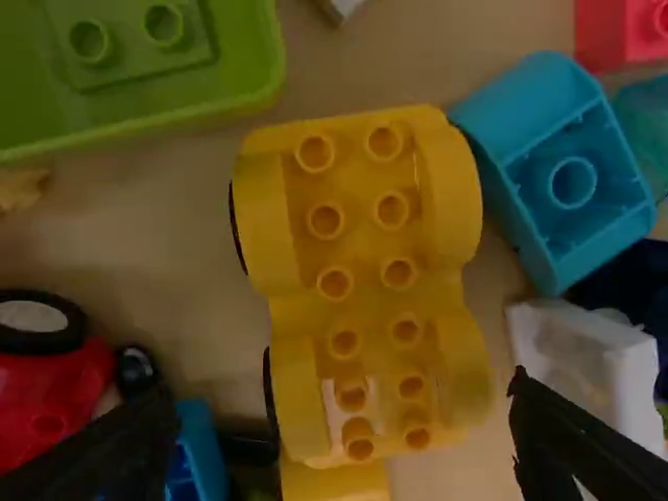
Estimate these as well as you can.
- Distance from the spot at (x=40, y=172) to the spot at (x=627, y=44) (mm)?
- It comes to 163 millimeters.
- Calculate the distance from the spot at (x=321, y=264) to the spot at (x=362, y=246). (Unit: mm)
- My estimate is 11 millimeters.
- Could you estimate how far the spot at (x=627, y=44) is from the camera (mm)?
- It's roughly 108 millimeters from the lens.
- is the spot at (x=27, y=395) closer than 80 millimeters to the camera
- nope
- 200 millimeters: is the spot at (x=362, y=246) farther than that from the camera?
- nope
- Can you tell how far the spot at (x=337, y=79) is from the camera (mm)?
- Depth: 119 millimeters.
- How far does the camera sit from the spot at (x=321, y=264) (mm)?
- Roughly 105 millimeters.
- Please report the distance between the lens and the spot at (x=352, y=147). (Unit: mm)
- Around 102 millimeters.
